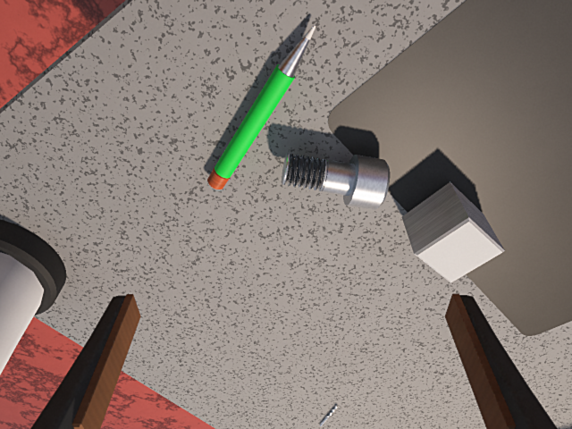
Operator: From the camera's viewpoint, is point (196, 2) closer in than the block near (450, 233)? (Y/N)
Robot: Y.
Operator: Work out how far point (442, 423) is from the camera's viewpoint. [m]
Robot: 0.475
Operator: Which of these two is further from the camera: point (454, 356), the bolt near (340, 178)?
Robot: point (454, 356)
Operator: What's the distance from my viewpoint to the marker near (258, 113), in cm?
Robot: 23.0
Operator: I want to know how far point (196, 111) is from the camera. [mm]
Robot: 241
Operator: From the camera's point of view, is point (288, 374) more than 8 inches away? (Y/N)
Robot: Y.
